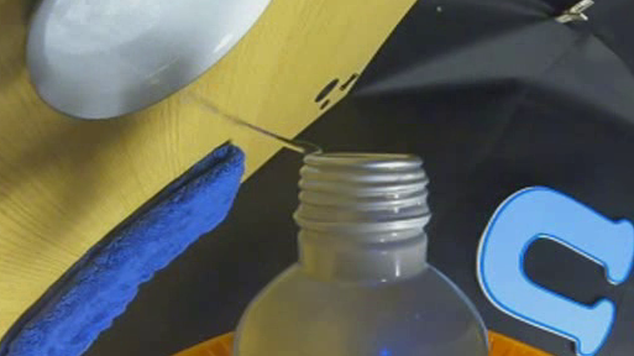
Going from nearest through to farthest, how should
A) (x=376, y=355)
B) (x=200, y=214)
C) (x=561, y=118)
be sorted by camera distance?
(x=376, y=355) < (x=200, y=214) < (x=561, y=118)

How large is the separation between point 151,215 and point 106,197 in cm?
8.0

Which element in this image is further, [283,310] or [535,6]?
[535,6]

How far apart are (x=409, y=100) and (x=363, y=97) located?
0.238ft

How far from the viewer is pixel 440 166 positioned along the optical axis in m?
0.56

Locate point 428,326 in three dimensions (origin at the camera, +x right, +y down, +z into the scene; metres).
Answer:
(0.024, 0.037, 0.078)

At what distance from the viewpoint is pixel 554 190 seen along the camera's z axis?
55.9cm

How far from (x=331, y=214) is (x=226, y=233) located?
1.638 ft

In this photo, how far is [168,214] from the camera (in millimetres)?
388

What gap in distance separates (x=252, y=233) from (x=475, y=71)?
17.76 inches

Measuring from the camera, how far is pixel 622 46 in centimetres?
46.3

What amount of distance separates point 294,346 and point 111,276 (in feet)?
1.05

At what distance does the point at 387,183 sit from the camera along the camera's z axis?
0.266 feet

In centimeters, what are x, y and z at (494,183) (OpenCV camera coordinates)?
(26.4, 0.9, 54.3)

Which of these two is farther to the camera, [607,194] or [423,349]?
[607,194]

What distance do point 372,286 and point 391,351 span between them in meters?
0.02

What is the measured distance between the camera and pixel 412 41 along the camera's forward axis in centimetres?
58.7

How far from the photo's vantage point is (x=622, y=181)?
57.2cm

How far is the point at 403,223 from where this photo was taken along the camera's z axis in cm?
8.2

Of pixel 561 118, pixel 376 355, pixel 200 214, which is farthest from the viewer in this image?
pixel 561 118

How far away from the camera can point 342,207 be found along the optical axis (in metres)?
0.08

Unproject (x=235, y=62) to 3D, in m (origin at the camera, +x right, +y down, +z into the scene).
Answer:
(-0.077, -0.120, 0.344)
